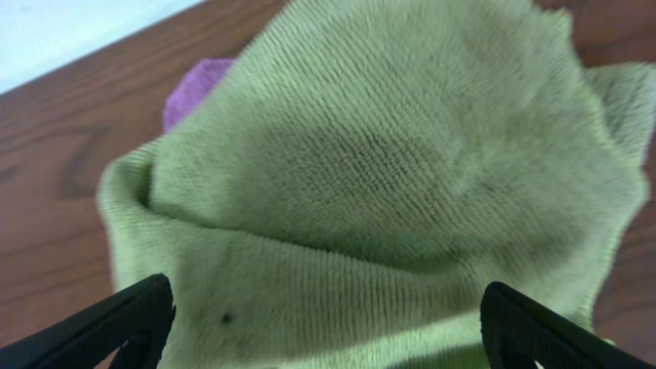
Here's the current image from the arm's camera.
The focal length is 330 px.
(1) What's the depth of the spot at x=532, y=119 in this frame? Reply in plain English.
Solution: The camera sees the spot at x=532, y=119 at a depth of 12.9 cm.
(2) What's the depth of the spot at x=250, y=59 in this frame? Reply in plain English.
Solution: The camera sees the spot at x=250, y=59 at a depth of 13.4 cm.
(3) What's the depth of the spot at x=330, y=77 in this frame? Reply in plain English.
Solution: The camera sees the spot at x=330, y=77 at a depth of 12.6 cm.
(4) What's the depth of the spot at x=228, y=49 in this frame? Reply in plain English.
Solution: The camera sees the spot at x=228, y=49 at a depth of 21.6 cm.
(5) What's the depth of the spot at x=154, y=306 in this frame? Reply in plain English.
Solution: The camera sees the spot at x=154, y=306 at a depth of 8.6 cm.
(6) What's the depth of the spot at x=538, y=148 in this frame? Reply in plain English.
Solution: The camera sees the spot at x=538, y=148 at a depth of 12.7 cm.
